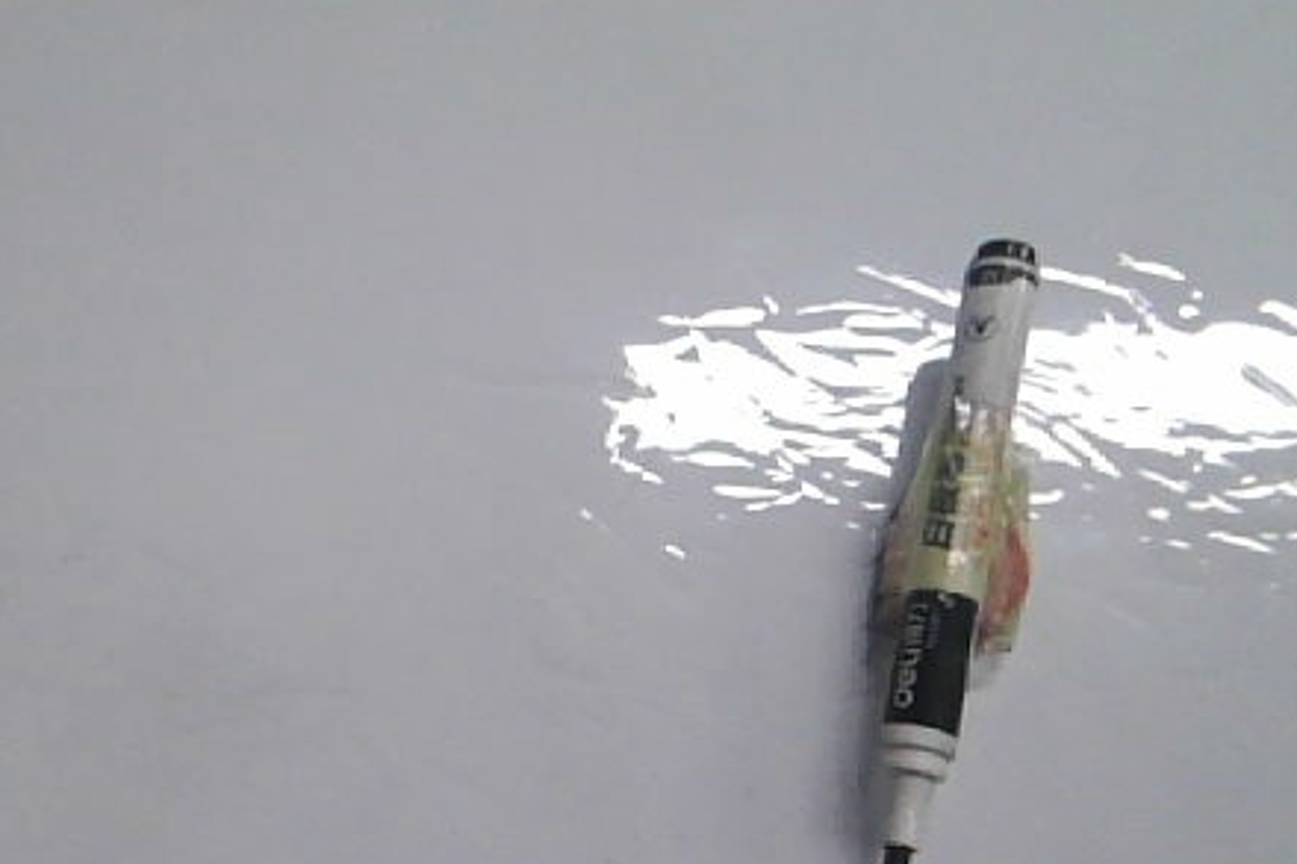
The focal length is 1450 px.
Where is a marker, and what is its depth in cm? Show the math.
Pixel: (953, 520)
Edges: (904, 554), (994, 565)
Span in the image = √((994 - 904)² + (565 - 554)²) = 91 px
True span ≈ 1.8 cm
Depth = focal length × true span / span in the image = 1450 × 1.8 / 91 = 28.7 cm
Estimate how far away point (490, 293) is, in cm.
34.4
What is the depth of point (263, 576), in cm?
32.0
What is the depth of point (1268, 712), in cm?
30.9
